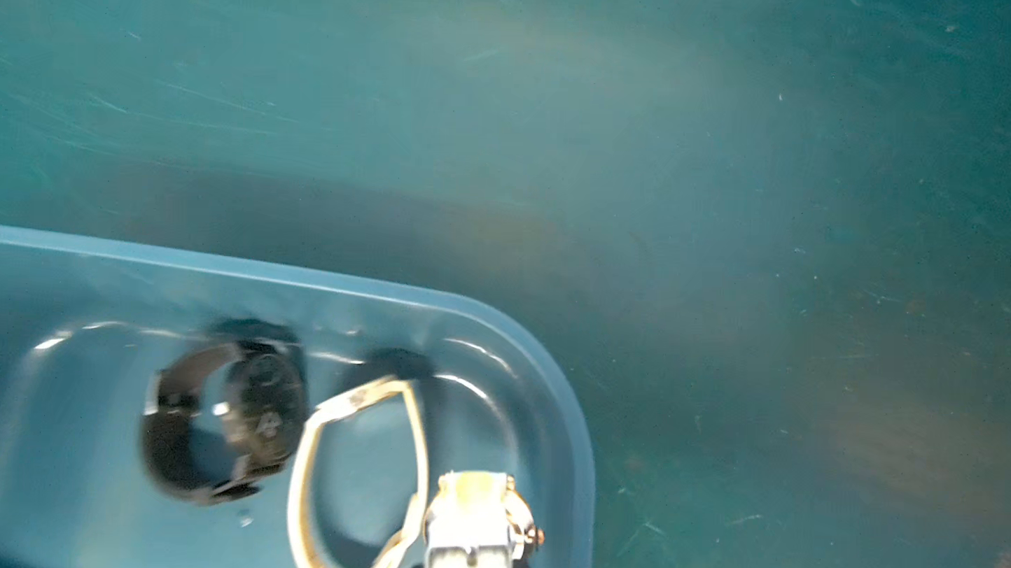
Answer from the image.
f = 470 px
(1) Give me the range from the camera to the black-strapped watch @ (257, 405). In inches, please.
Solution: Roughly 6.5 inches
(2) I'm about to grab the black-strapped watch @ (257, 405). How wide is it, in inches?
Solution: Roughly 2.4 inches
